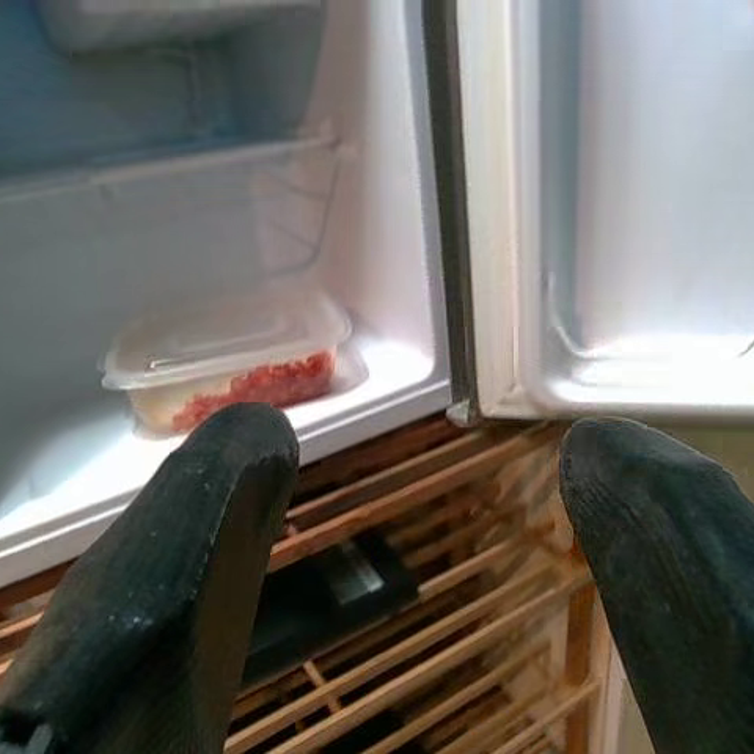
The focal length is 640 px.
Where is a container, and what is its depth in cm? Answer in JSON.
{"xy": [187, 362], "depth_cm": 47.1}
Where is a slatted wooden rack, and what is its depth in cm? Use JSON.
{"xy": [525, 690], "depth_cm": 78.5}
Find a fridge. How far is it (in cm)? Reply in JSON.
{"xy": [564, 211], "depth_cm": 36.4}
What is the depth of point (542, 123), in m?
0.335
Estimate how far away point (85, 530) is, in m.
0.399
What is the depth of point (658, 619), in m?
0.070
